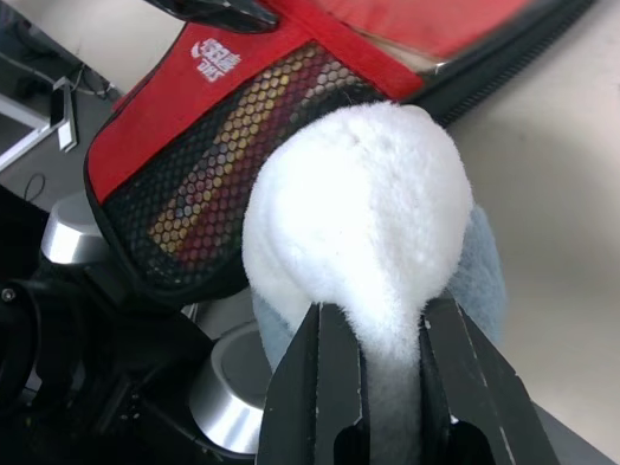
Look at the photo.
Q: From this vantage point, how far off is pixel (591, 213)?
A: 15.4 centimeters
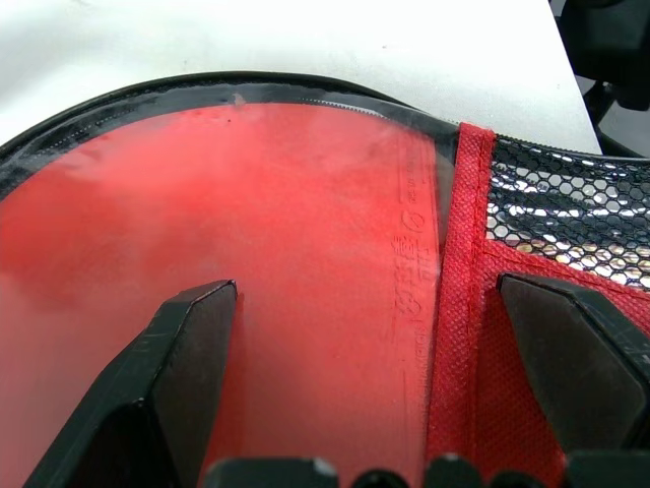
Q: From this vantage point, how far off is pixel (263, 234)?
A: 12.0 centimeters
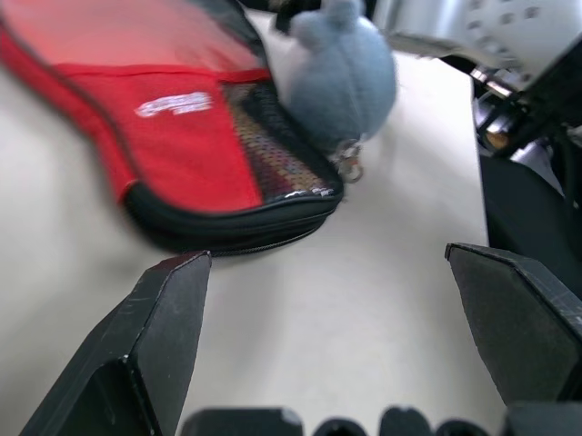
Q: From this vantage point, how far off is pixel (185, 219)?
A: 15.1 centimeters
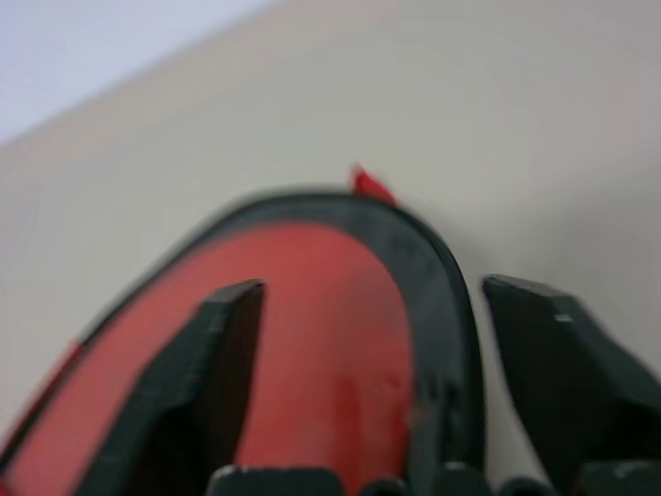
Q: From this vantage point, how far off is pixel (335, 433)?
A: 12.4 centimeters
